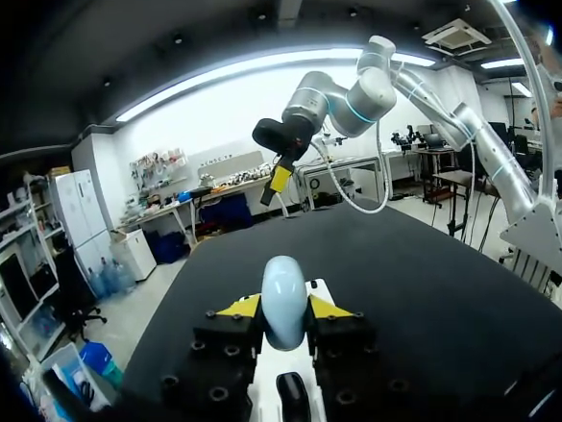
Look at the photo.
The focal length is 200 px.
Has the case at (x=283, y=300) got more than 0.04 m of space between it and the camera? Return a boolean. true
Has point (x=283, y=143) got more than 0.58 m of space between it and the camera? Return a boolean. false
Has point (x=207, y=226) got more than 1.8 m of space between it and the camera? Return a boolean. true
